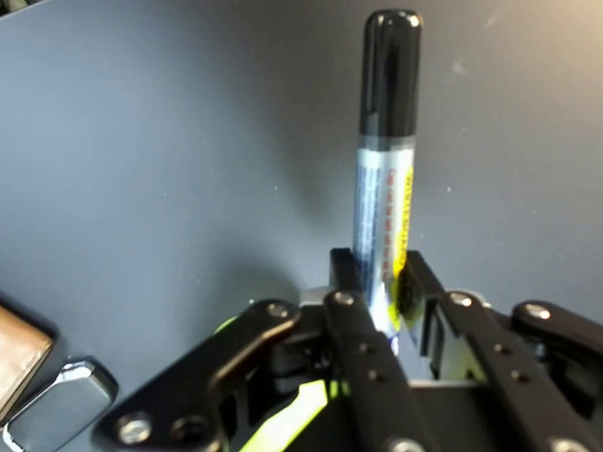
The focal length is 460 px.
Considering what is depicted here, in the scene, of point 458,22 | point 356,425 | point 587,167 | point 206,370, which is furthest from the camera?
point 587,167

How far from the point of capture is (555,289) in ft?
1.03

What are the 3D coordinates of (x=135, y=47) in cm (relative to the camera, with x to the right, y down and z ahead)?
(-9.7, -10.5, 26.9)

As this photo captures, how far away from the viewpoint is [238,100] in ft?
0.91

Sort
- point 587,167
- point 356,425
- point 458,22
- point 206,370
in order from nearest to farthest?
point 356,425, point 206,370, point 458,22, point 587,167

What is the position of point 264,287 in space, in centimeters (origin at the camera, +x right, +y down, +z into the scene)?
(-2.4, 4.0, 29.7)

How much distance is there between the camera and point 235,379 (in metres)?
0.10

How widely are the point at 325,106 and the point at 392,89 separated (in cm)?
14.3

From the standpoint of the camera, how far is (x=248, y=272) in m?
0.29

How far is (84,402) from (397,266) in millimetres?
232

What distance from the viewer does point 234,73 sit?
0.28 metres

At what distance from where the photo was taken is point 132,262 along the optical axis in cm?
28.8

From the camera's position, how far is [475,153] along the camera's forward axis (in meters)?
0.29

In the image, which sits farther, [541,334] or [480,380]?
[541,334]

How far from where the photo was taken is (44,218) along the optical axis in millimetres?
280

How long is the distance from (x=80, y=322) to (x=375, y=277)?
0.22m

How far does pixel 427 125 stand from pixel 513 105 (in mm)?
56

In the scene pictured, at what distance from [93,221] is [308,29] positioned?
175 millimetres

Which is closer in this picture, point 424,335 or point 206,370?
point 206,370

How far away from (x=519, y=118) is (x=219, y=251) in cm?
20.7

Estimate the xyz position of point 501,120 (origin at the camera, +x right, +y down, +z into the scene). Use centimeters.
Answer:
(12.5, -6.6, 29.2)

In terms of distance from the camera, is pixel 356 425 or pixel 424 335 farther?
pixel 424 335

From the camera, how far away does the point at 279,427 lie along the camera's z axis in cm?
23.1
